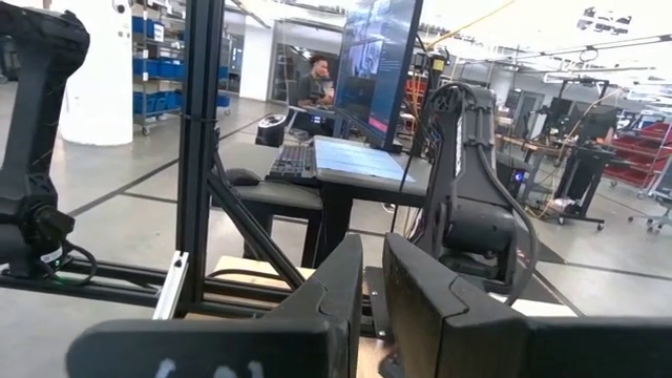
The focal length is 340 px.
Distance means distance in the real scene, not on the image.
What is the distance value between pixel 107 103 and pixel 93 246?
7.798ft

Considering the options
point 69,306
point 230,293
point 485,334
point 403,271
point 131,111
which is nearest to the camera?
point 485,334

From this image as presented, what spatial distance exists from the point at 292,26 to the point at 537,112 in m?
3.70

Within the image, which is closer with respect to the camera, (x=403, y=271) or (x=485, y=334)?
(x=485, y=334)

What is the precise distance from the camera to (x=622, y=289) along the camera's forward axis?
295.9 cm

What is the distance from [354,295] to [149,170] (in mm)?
3949

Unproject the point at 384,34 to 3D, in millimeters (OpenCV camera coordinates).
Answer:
(111, -394, 853)

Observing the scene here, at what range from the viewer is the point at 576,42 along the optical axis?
4.60 m

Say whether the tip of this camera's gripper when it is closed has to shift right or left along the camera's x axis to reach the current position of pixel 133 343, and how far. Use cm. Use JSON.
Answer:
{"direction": "left", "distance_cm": 3.2}

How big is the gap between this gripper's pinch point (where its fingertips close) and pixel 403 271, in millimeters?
27

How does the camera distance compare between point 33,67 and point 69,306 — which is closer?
point 33,67

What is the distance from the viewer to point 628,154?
197.58 inches

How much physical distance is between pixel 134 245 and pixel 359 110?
1.92 metres

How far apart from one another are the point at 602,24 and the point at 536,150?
1.81 meters

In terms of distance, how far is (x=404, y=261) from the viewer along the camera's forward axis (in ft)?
0.28

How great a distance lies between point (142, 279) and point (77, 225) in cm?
226.6

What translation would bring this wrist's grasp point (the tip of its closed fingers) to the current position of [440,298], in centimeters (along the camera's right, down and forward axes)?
(0.9, 0.2, -4.4)

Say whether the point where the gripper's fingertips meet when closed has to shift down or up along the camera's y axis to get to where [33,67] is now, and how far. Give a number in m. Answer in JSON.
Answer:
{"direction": "up", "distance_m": 0.179}

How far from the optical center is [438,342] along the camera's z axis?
6.3 centimetres

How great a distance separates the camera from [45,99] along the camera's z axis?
460mm

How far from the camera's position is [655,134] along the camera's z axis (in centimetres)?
477.6

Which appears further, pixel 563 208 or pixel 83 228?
pixel 563 208

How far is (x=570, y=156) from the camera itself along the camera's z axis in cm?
450.6

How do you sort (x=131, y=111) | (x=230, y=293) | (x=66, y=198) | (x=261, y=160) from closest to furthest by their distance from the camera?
(x=230, y=293) → (x=261, y=160) → (x=66, y=198) → (x=131, y=111)

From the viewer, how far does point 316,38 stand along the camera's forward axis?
493.6cm

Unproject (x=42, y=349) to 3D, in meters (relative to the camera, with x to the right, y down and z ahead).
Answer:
(-1.236, 0.656, 1.397)

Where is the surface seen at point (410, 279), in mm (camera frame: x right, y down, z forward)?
(16, 20, 78)
